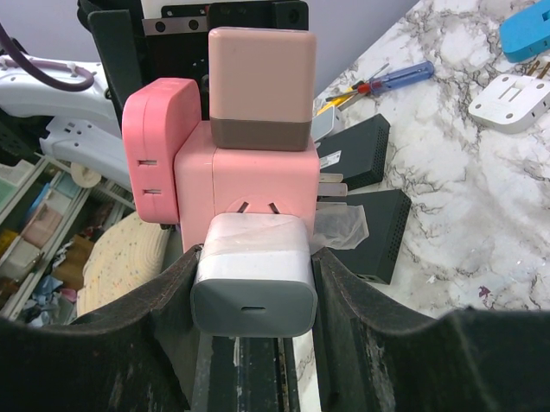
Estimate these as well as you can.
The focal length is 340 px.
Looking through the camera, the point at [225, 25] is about 0.202 m away.
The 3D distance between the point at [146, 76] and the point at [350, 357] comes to 0.196 m.
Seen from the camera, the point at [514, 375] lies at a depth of 0.030 m.
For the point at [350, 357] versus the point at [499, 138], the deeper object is the point at [499, 138].
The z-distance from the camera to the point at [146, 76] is 0.203 m.
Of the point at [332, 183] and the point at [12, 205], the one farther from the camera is the point at [12, 205].
